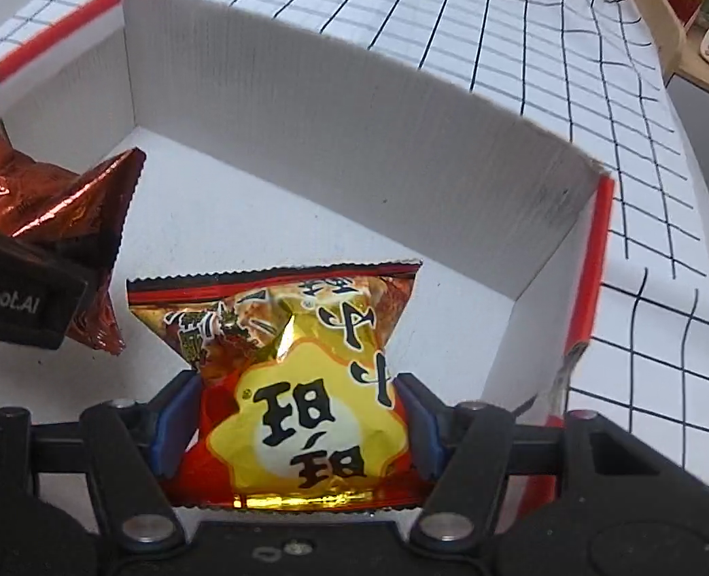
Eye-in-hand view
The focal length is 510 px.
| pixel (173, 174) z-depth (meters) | 0.30 |
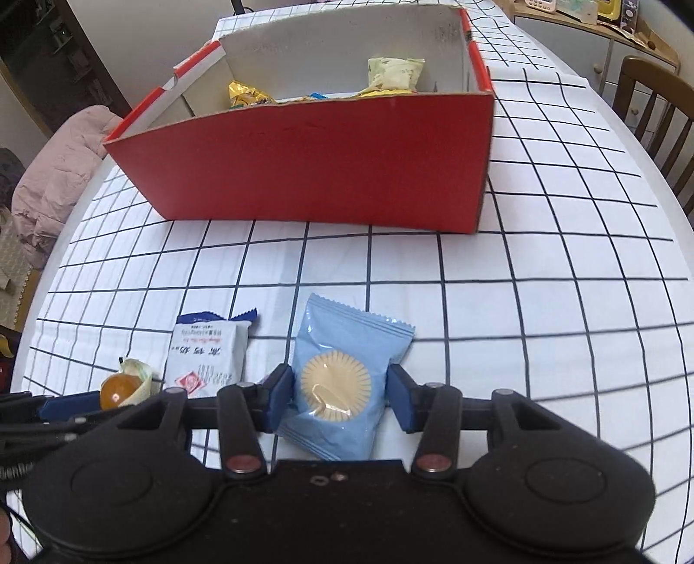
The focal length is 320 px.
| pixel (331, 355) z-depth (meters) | 0.15 |
